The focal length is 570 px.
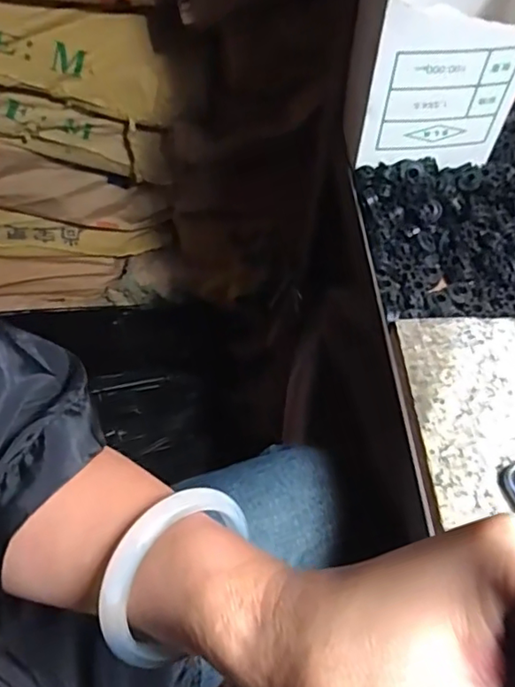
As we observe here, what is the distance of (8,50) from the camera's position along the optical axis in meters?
0.890

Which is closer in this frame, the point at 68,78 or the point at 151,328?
the point at 68,78

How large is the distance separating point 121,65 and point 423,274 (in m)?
0.696

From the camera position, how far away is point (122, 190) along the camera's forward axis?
114.7 cm

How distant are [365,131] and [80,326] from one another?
1013 mm

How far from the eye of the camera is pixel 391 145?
476 mm

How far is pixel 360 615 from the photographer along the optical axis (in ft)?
0.471

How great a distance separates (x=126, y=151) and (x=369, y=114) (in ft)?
2.267

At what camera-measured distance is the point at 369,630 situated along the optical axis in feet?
0.457

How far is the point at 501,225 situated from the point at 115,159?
77.9 centimetres

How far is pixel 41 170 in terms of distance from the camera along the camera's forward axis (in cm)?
110.5

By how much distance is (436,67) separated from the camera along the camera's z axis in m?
0.422

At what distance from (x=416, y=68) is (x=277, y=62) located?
0.595 metres

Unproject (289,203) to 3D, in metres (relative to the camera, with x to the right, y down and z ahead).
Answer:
(0.064, -0.272, 1.155)

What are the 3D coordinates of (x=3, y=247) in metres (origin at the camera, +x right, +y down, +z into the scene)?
(-0.530, -0.197, 1.222)

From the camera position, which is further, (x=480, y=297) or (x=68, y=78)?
(x=68, y=78)

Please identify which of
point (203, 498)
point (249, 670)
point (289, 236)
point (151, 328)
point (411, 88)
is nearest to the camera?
point (249, 670)

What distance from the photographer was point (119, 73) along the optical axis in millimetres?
931

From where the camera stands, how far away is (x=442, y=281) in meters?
0.452

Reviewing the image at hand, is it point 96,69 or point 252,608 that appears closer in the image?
point 252,608

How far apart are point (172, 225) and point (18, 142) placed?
1.090 feet

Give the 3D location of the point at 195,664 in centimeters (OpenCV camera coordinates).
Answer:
(-4.6, 23.6, 40.6)

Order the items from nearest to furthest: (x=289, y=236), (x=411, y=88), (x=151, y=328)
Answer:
(x=411, y=88) < (x=289, y=236) < (x=151, y=328)
